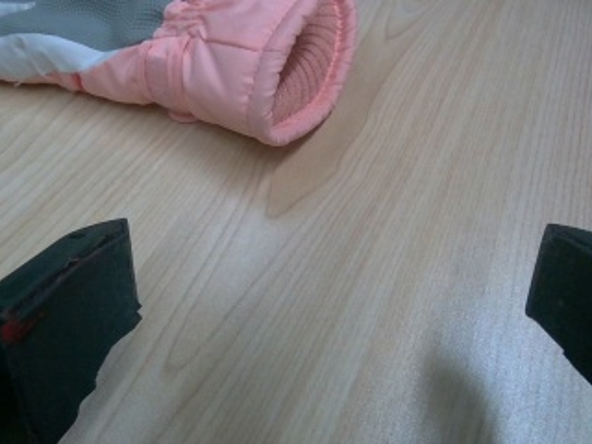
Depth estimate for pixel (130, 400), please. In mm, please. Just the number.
108

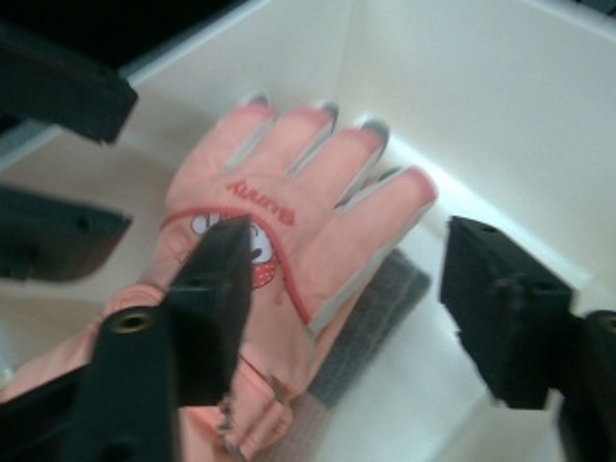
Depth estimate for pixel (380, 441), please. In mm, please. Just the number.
234

